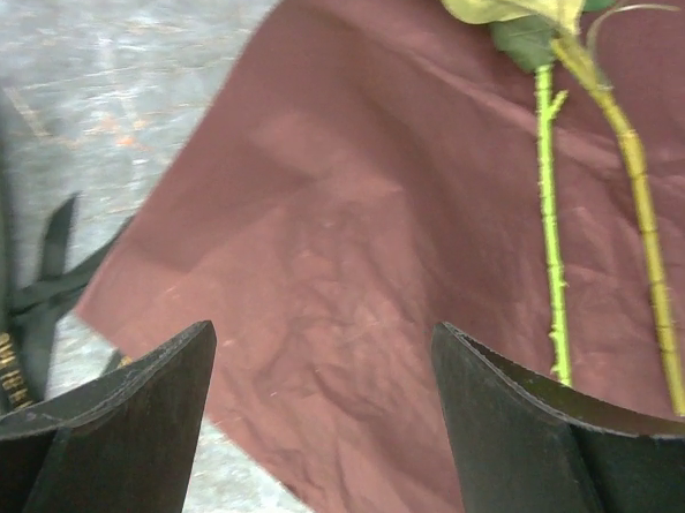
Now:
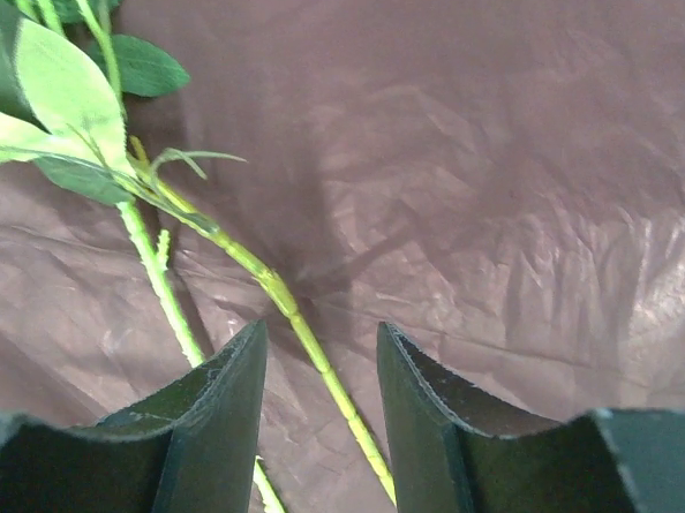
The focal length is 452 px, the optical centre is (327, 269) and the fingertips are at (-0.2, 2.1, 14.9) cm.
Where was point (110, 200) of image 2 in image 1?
[534, 63]
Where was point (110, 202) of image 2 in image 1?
[532, 67]
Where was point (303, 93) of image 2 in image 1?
out of view
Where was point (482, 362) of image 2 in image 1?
out of view
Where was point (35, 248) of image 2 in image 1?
[466, 93]
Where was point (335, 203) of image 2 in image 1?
out of view
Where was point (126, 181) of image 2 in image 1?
[563, 42]
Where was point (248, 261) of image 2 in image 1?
[621, 120]
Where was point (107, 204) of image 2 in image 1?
[526, 71]
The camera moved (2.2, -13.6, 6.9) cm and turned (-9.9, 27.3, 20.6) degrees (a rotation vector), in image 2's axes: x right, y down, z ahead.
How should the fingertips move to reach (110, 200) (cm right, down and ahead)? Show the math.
Same point in image 1: (534, 63)
Lens distortion: small
With the camera's turn undone = (534, 63) rotated by (9.9, -27.3, -20.6) degrees = (217, -49)
Shift in y = -49 - 200 = -249 px
Pixels from centre = -49 - 269 = -318 px
Depth = (focal length · move down - pixels from centre · move ahead) / shift = (452 · (-13.6) - (-318) · 6.9) / (-249) = (-6147.2 - (-2194.2)) / (-249) = -3953 / (-249) = 15.9 cm
Right of the camera = (x - centre x) · depth / focal length = (110 - 327) · 15.9 / 452 = -7.6 cm
Down from the camera = (y - centre y) · depth / focal length = (200 - 269) · 15.9 / 452 = -2.4 cm
From the fingertips = (right, down, depth) - fingertips = (-7.6, -2.4, 15.9) - (-0.2, 2.1, 14.9) = (-7.4, -4.5, 1.0) cm
Would closing now pinch that exact spot? no
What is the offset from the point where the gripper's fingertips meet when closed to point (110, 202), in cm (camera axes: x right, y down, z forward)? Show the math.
Same point in image 1: (532, 67)
Lens distortion: small
With the camera's turn undone = (532, 67) rotated by (9.9, -27.3, -20.6) degrees = (216, -44)
Shift in y = -44 - 202 = -246 px
Pixels from centre = -44 - 269 = -313 px
Depth = (focal length · move down - pixels from centre · move ahead) / shift = (452 · (-13.6) - (-313) · 6.9) / (-246) = (-6147.2 - (-2159.7)) / (-246) = -3987.5 / (-246) = 16.2 cm
Right of the camera = (x - centre x) · depth / focal length = (110 - 327) · 16.2 / 452 = -7.8 cm
Down from the camera = (y - centre y) · depth / focal length = (202 - 269) · 16.2 / 452 = -2.4 cm
From the fingertips = (right, down, depth) - fingertips = (-7.8, -2.4, 16.2) - (-0.2, 2.1, 14.9) = (-7.6, -4.5, 1.3) cm
Would closing now pinch that exact spot? no
